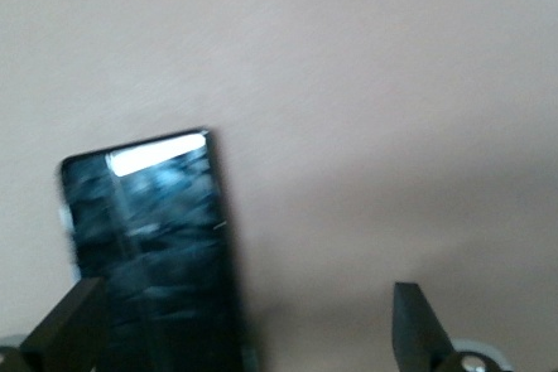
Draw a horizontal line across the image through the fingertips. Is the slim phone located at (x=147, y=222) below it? no
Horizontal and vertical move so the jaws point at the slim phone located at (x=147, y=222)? 50 mm to the left, 7 mm up
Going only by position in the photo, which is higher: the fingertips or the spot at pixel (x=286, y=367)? the fingertips
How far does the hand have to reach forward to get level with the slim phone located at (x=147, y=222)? 53 mm
